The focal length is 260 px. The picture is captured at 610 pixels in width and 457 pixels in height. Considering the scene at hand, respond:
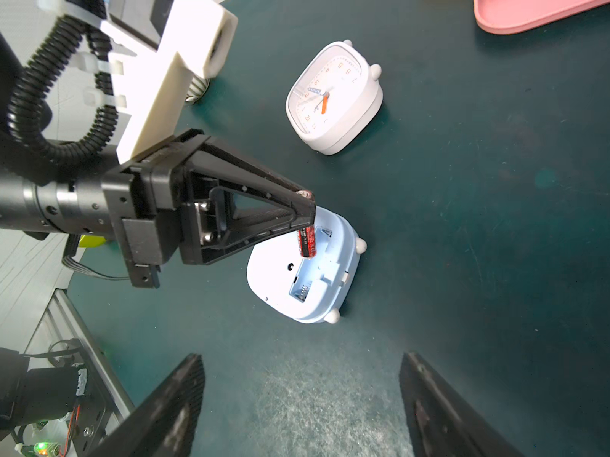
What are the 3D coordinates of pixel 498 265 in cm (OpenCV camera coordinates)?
(13.2, 2.3, 18.2)

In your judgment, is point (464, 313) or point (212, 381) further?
point (212, 381)

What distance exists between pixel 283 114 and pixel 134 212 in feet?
0.902

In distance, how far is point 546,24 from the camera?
21.8cm

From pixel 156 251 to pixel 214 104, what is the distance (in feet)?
1.359

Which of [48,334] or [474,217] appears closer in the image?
[474,217]

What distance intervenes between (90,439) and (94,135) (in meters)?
0.385

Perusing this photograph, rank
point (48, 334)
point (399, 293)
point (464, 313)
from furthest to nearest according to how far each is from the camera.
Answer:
point (48, 334) → point (399, 293) → point (464, 313)

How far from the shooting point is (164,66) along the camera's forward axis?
0.118 metres

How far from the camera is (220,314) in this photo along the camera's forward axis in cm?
29.3

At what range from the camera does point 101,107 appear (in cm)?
13.4

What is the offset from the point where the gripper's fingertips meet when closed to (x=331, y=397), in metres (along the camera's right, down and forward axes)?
(0.024, 0.076, 0.111)

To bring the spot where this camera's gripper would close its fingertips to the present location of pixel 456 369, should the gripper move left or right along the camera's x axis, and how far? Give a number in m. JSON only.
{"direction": "right", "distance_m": 0.103}

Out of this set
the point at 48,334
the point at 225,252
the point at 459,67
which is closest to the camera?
the point at 225,252

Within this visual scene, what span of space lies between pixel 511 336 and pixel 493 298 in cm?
2.2

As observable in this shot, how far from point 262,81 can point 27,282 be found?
644mm

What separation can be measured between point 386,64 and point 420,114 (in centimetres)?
8.3

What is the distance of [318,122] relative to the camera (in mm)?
264

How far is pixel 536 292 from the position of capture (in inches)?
6.64

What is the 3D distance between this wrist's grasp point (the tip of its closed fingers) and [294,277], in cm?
11.6

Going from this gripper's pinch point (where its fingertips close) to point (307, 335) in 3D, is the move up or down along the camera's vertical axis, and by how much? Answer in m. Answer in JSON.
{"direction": "down", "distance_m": 0.041}

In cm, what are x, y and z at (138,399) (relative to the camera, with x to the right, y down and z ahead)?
(-21.1, 20.1, 31.8)

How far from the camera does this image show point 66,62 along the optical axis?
11.7 cm

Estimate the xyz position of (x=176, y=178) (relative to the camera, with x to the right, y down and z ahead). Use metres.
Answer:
(-0.065, -0.024, 0.127)

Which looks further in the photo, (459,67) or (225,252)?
(459,67)

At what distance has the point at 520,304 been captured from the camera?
0.559ft

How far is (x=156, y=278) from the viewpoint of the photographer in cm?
14.4
